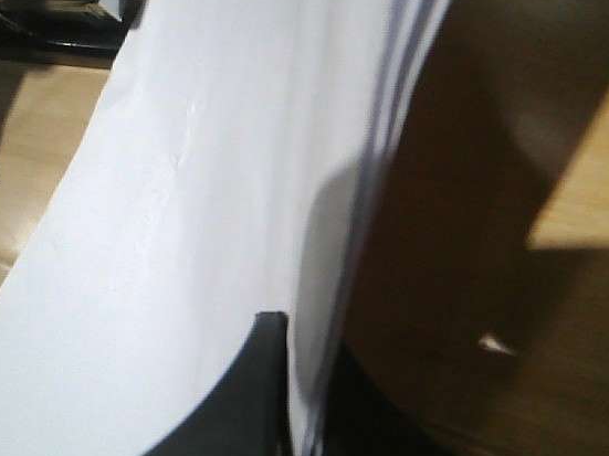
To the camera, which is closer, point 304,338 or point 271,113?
point 304,338

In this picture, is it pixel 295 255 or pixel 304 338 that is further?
pixel 295 255

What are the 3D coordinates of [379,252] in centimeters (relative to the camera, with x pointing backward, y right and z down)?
(-18.1, 2.5, 0.8)

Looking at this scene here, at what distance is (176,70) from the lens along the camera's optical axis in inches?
8.47

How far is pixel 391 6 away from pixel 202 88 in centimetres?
8.7

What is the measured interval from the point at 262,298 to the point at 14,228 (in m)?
0.117

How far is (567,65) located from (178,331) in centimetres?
15.4

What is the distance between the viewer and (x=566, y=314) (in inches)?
6.23

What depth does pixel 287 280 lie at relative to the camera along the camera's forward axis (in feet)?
0.613

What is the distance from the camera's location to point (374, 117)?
0.177 meters

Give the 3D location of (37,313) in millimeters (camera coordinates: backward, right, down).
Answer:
(-210, -103, 33)

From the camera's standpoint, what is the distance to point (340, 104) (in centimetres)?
18.4

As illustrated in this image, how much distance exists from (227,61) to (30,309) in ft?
0.404

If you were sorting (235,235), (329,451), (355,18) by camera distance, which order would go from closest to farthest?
1. (329,451)
2. (355,18)
3. (235,235)

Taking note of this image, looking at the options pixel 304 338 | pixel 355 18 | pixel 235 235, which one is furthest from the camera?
pixel 235 235

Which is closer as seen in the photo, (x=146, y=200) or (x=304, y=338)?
(x=304, y=338)

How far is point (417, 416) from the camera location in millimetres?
166

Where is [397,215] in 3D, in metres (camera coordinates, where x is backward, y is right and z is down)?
(-0.181, 0.031, -0.004)

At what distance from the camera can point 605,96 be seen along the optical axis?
0.534 ft

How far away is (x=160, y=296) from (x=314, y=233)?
0.062 metres

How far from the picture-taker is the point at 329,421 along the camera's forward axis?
0.076 meters

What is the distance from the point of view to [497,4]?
0.180m

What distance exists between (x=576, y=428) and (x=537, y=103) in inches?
3.74
